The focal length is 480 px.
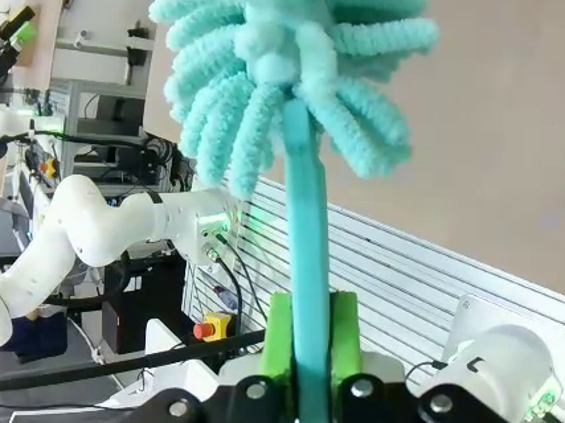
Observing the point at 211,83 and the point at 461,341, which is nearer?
the point at 211,83

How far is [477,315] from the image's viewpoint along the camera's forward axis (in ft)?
2.269

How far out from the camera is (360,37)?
0.323ft

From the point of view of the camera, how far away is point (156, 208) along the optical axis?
3.484 feet

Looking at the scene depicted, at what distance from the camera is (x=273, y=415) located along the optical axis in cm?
9.2

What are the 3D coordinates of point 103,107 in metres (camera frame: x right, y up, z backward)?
(-1.193, 0.680, -2.979)

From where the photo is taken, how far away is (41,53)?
87.22 inches

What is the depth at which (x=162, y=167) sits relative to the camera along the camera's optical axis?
8.538 ft

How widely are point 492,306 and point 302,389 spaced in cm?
64.6

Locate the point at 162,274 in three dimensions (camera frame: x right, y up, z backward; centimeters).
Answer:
(-64.3, -33.6, -248.3)

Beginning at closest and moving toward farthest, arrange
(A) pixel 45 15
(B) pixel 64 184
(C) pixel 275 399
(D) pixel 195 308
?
(C) pixel 275 399
(B) pixel 64 184
(D) pixel 195 308
(A) pixel 45 15

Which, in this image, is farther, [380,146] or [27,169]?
[27,169]

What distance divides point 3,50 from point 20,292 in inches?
21.86

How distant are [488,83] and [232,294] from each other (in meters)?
0.825

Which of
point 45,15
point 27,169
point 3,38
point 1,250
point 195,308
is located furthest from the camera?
point 1,250

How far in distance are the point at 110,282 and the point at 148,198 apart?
151.4cm

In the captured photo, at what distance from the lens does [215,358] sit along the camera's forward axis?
1135 mm

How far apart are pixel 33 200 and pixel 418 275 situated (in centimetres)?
253.5

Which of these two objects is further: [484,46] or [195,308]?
[195,308]

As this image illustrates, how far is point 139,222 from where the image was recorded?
3.345ft

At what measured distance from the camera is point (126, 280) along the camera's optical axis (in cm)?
235.0

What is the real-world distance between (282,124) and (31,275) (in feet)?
3.322

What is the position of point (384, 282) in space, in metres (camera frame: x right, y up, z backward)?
(0.181, -0.127, -0.832)
